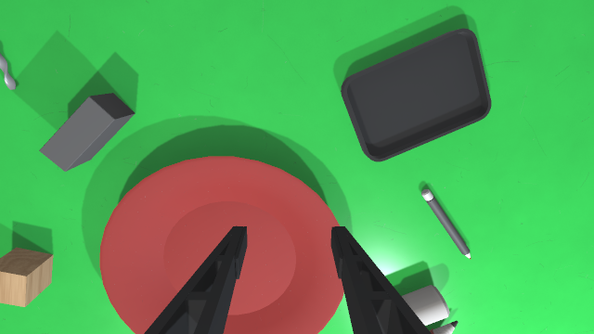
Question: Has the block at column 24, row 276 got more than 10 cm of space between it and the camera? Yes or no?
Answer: yes

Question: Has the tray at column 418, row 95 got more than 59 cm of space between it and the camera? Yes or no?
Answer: no

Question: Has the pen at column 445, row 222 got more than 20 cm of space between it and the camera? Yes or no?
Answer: yes

